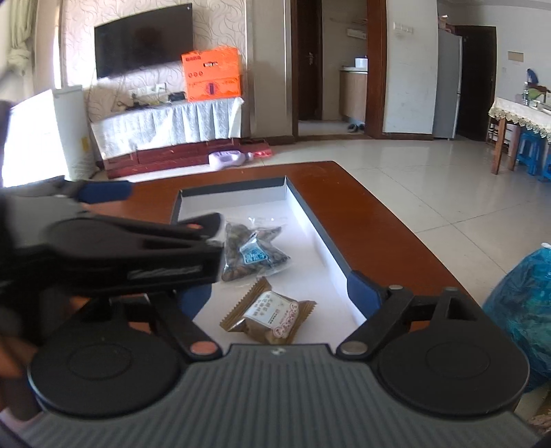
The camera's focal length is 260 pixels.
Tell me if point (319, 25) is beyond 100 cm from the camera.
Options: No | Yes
Yes
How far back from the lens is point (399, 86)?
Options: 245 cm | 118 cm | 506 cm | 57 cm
245 cm
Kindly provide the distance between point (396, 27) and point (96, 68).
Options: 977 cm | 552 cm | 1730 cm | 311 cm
311 cm
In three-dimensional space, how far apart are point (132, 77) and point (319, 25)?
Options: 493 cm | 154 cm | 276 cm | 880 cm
276 cm
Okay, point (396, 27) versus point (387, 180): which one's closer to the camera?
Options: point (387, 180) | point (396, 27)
point (387, 180)
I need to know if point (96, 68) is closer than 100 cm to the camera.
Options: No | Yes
No
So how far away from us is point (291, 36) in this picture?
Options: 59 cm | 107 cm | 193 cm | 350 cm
193 cm
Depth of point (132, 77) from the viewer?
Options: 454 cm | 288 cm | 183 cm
183 cm
